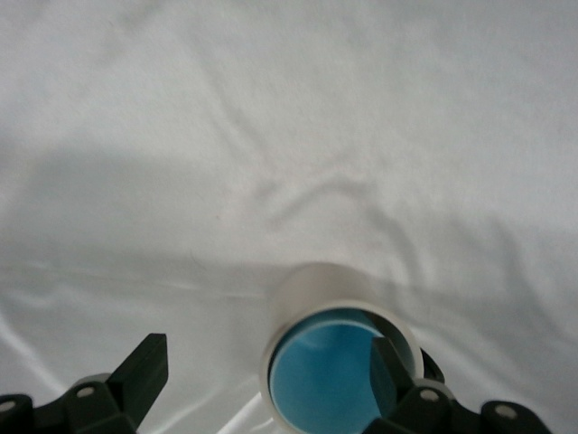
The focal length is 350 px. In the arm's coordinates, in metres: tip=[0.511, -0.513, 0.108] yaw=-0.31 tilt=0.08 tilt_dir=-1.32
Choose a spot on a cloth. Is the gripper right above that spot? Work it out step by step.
Cloth: at (197, 149)
Spot straight below the gripper: (272, 277)
Offset right in the picture ≈ -0.053 m
Offset up in the picture ≈ 0.100 m
Picture right, in the arm's axes = (cos(yaw), sin(yaw)) = (cos(-0.31), sin(-0.31)) = (0.952, -0.305)
Picture up, in the arm's axes = (-sin(yaw), cos(yaw)) = (0.305, 0.952)
Move = offset right * picture right + offset up * picture up = -0.053 * (0.952, -0.305) + 0.100 * (0.305, 0.952) = (-0.020, 0.111) m
Target = tip + move = (0.511, -0.513) + (-0.020, 0.111) = (0.491, -0.402) m
Length of the move = sqrt((-0.020)^2 + 0.111^2) = 0.113 m
Lined up (within 0.02 m)? 0.113 >= 0.02, so no
